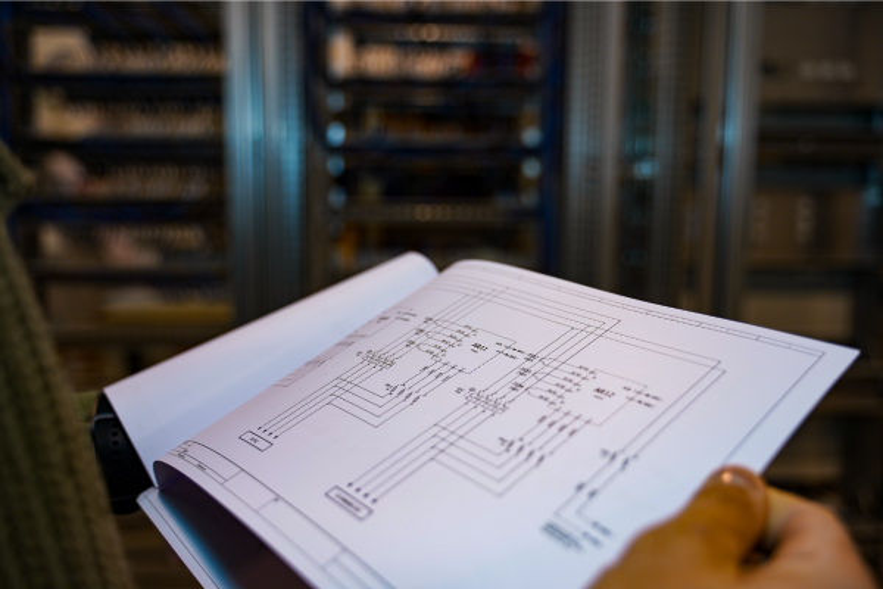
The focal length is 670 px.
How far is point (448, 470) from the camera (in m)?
0.21
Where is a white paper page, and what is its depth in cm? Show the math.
Position in the image: (252, 357)
Opposite edges: (125, 427), (428, 262)
Size in pixels = sqrt((428 - 125)**2 + (427 - 262)**2) = 345 px
Real size ~ 16.5 cm
Distance from the camera = focal length * real size / size in pixels = 670 * 16.5 / 345 = 32.0 cm
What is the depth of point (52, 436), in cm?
15.1
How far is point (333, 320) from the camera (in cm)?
33.5
